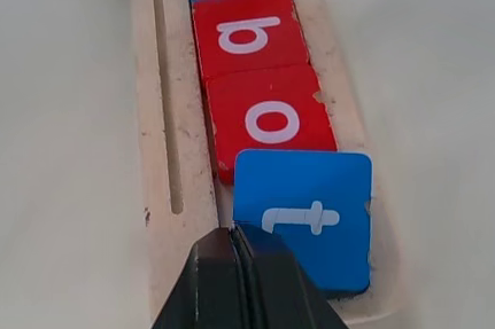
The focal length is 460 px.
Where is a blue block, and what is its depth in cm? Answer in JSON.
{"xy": [307, 197], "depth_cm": 10.0}
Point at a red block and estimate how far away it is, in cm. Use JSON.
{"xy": [261, 109], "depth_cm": 11.8}
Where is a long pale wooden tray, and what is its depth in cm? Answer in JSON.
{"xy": [187, 203], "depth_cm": 11.7}
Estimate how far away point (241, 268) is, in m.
0.074
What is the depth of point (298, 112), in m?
0.117
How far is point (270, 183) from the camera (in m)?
0.102
